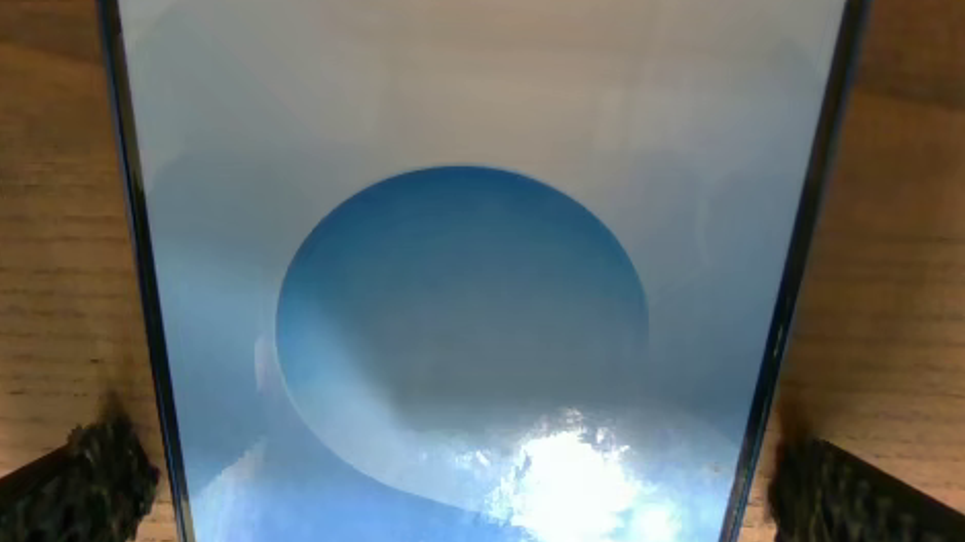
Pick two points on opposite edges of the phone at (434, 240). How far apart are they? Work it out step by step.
Physical span ≈ 7.6 cm
Edge pixels: (134, 240), (809, 240)
Span in the image = 809 − 134 = 675 px
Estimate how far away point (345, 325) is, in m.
0.078
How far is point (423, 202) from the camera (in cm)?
7.2
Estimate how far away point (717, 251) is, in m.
0.074
